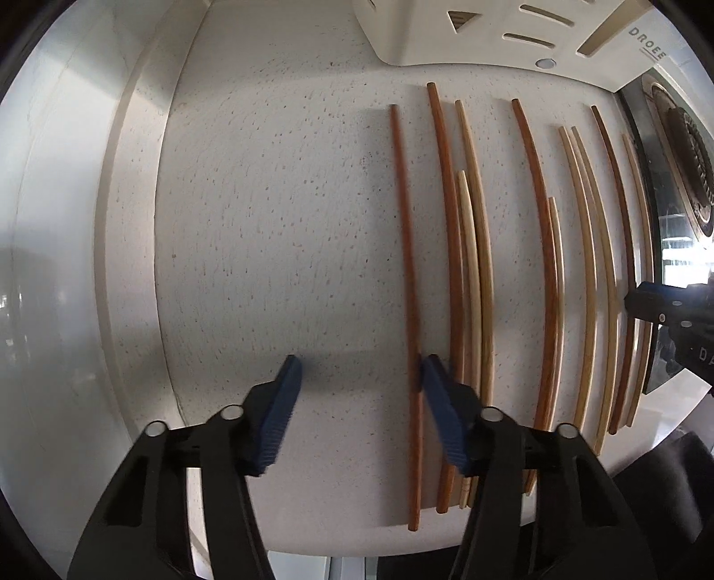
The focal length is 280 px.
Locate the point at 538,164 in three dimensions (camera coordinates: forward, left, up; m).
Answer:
(0.113, -0.099, 0.072)

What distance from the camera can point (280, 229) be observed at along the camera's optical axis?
124 millimetres

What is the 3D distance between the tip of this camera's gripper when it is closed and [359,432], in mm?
37

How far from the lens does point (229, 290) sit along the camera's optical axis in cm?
12.7

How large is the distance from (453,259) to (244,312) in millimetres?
105

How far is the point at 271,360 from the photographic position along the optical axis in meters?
0.129

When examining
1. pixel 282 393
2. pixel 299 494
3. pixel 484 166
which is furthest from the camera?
pixel 299 494

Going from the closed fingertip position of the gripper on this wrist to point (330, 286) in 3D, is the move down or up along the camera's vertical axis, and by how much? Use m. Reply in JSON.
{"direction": "up", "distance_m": 0.039}

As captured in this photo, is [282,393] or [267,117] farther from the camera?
[267,117]

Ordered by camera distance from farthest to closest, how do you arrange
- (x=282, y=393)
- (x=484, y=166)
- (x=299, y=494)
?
(x=299, y=494) > (x=484, y=166) > (x=282, y=393)

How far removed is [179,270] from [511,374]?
190 millimetres

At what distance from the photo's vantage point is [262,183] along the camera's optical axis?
0.123 metres

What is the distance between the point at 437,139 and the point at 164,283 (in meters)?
0.168

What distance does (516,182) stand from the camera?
11.6cm

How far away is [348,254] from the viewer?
0.410 feet

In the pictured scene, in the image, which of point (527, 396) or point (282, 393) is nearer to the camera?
point (282, 393)

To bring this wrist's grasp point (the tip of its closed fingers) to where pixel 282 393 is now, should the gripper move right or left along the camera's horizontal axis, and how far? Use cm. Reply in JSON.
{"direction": "left", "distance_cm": 2.7}

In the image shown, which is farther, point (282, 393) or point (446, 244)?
point (446, 244)

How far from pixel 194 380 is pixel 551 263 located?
0.210 m

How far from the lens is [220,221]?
0.408 feet

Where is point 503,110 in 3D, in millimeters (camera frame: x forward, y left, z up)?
(113, -83, 107)

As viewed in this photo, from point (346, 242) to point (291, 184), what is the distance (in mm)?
40

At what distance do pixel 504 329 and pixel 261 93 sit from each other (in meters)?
0.187

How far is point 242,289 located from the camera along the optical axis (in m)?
0.127

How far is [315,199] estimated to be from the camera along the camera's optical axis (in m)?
0.123

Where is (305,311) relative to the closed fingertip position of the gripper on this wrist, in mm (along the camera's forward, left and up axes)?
(-4, 25, 28)

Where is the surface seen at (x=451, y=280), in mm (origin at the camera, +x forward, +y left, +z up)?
(125, -44, 7)
